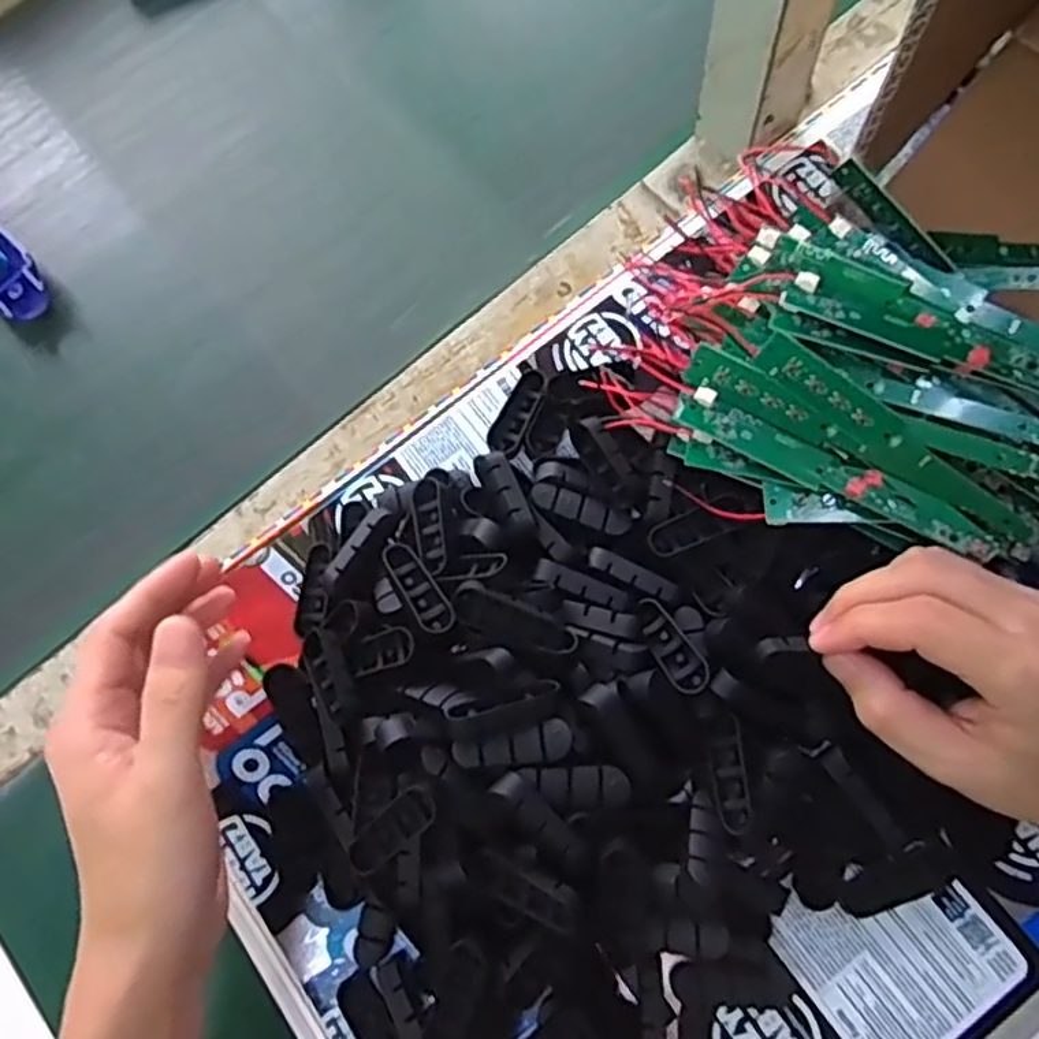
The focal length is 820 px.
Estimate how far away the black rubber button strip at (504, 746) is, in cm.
33.5
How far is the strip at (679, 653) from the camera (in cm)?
36.2
